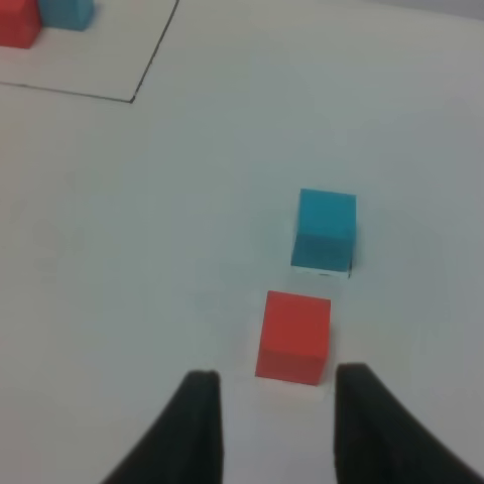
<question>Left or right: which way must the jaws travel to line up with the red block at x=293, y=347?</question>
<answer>The answer is right.</answer>
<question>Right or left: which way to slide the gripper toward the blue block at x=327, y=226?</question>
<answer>My answer: right.</answer>
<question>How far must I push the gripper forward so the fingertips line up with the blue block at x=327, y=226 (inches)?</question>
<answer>Something like 11 in.</answer>
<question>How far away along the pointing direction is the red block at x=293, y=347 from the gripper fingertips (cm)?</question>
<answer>The red block at x=293, y=347 is 20 cm ahead.</answer>
